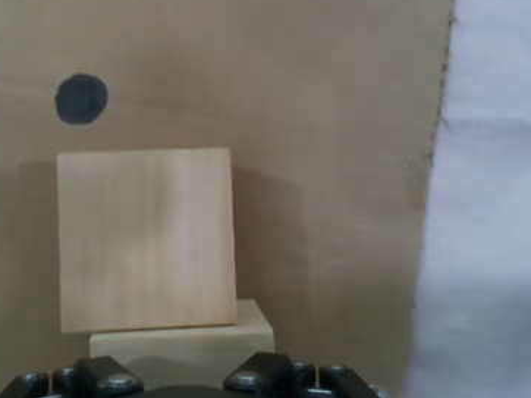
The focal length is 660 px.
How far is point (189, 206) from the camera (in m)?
0.193
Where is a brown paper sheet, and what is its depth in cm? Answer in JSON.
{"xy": [257, 30], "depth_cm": 29.0}
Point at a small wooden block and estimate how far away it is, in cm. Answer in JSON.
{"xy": [143, 199], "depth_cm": 19.2}
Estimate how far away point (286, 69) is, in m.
0.291
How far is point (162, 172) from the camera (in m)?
0.194
